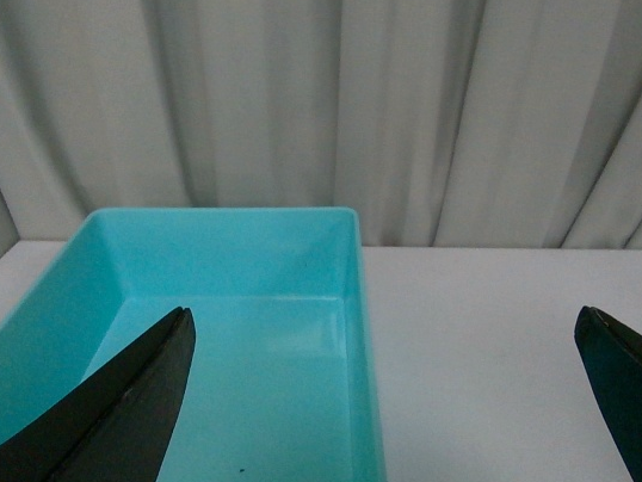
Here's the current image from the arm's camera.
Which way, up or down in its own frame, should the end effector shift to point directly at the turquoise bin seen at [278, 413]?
down
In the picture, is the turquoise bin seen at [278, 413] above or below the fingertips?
below
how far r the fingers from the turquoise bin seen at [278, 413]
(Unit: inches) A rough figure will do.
12 in
